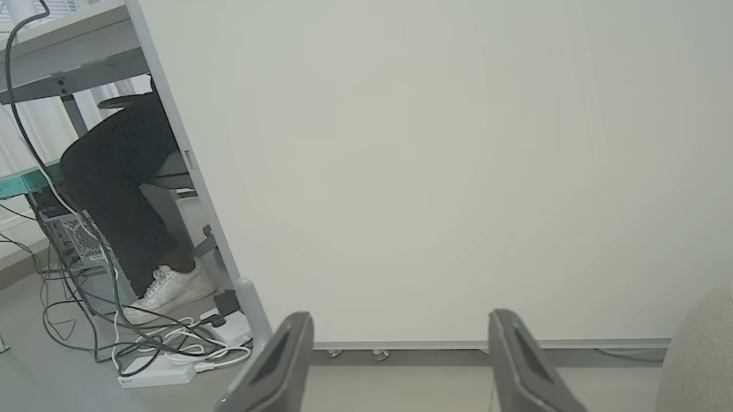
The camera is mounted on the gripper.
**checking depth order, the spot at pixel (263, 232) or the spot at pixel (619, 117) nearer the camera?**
the spot at pixel (619, 117)

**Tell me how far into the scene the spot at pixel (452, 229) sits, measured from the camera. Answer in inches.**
approx. 29.1 inches

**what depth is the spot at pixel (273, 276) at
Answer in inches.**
approx. 34.9 inches

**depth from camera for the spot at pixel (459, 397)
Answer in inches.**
approx. 30.1 inches

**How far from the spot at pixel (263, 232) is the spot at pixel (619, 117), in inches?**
approx. 24.8 inches

